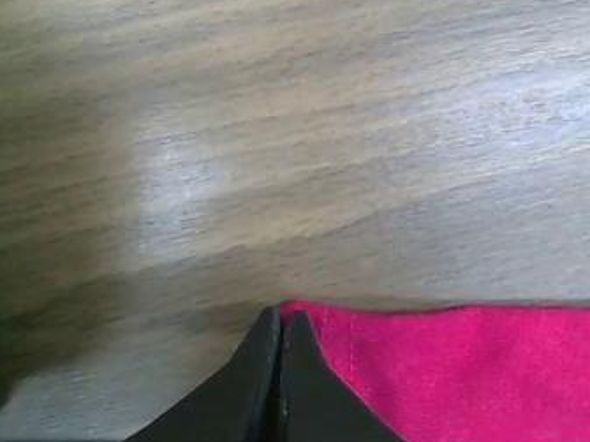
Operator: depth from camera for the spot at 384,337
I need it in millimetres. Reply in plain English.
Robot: Estimated at 154 millimeters.
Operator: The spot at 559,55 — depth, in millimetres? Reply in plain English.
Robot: The depth is 150 millimeters.
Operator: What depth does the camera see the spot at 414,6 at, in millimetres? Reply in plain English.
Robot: Estimated at 148 millimeters.
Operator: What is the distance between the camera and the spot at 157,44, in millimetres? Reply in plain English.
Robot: 147 millimeters.
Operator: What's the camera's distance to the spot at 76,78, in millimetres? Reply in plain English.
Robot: About 147 millimeters from the camera.
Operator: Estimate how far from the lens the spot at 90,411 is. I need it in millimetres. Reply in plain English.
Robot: The depth is 155 millimeters.
